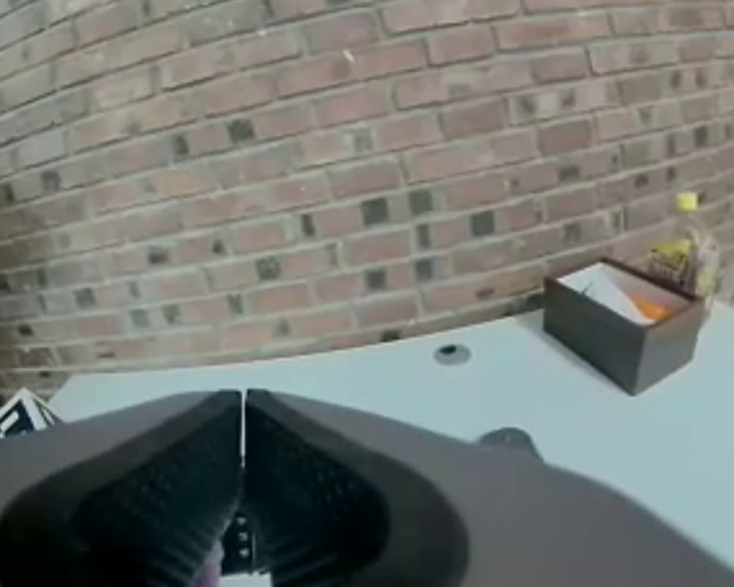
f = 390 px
Relative to pixel 215,508, pixel 176,379 is further back by fifty-six centimetres.
Pixel 387,475 sits eight centimetres from the camera.
With pixel 194,6 set to zero depth, pixel 29,279 sits at thirteen centimetres.
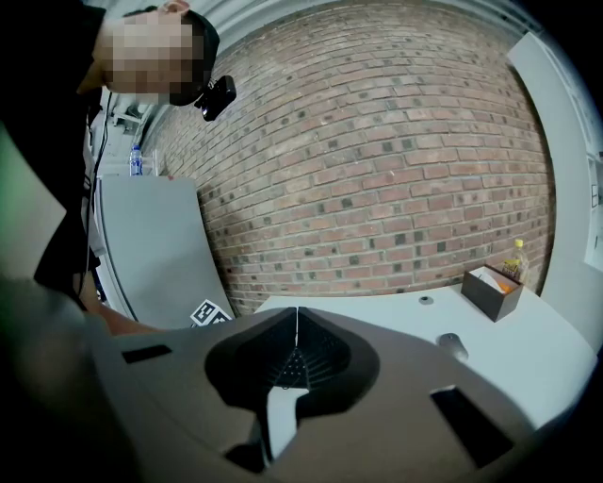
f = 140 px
Pixel 274,115 sits fifty-three centimetres from the camera.
With pixel 360,225 set to zero depth, pixel 237,253 sits at twenty-four centimetres.
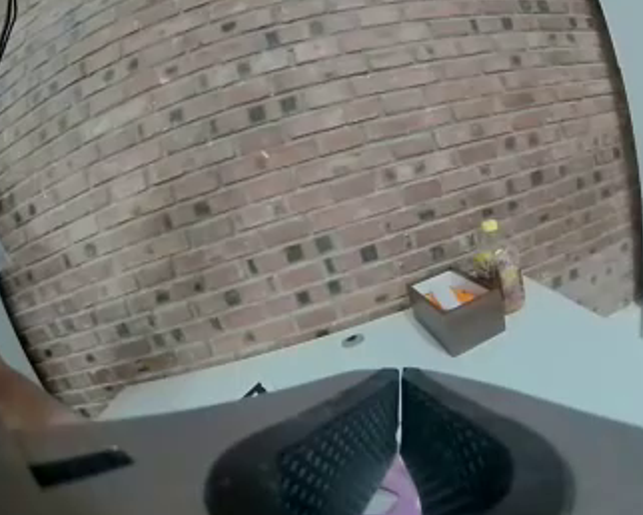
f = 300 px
Pixel 300,258 sits seventy-eight centimetres from the camera.
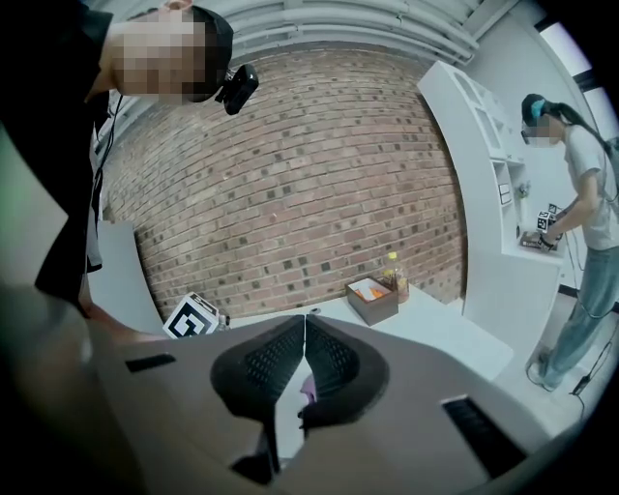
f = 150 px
Pixel 412,191 sits sixty-nine centimetres from the camera.
